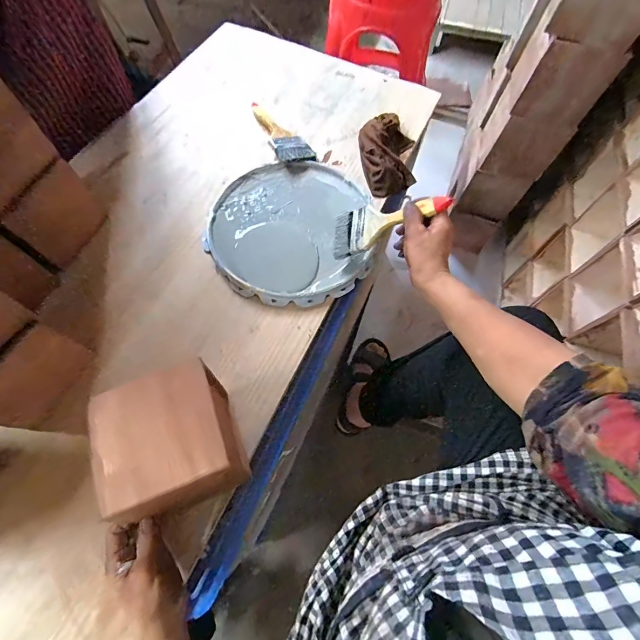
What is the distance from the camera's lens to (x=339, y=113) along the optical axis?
740 millimetres

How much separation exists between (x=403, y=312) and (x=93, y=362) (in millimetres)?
664

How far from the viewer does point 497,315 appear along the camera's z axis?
38.7cm

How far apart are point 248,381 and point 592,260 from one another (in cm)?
61.9

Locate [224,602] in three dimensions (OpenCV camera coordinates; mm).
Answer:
(-209, 620, 762)

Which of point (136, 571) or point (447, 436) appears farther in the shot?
point (447, 436)

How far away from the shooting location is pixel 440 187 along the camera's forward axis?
3.892 feet

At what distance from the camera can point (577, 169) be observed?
732mm

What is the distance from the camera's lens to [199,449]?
0.347 m

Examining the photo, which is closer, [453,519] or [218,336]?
[453,519]

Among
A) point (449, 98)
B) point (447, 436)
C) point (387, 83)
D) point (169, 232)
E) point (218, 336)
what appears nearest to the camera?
point (218, 336)

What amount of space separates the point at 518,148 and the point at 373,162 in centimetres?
31.1

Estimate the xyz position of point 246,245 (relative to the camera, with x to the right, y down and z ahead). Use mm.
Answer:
(-128, -129, 602)

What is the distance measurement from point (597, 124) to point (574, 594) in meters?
0.826

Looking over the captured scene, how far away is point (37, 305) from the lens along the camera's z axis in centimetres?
47.6

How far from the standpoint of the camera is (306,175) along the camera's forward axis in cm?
65.7

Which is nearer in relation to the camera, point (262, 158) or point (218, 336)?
point (218, 336)

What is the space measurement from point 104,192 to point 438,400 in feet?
2.414

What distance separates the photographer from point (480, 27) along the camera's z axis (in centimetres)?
139.1

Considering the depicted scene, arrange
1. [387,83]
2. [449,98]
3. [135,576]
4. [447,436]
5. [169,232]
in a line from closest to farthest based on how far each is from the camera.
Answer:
[135,576] < [169,232] < [447,436] < [387,83] < [449,98]

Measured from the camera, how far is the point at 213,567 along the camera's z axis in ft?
1.437

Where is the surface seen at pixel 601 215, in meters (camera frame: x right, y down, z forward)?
(0.522, -0.195, 0.644)

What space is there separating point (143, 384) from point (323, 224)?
1.301ft
